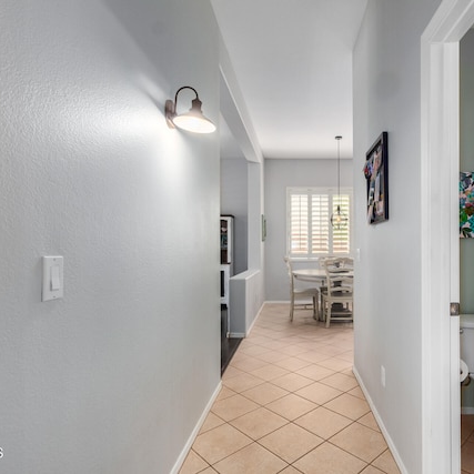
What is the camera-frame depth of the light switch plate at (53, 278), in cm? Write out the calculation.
Edge pixels: (52, 255), (52, 300)
Physical size across the view ~ 10.9 cm
Size in the image = 300 - 255 = 45 px
Focal length ~ 370 px
Distance from the camera = focal length * physical size / size in the image = 370 * 10.9 / 45 = 89.6 cm
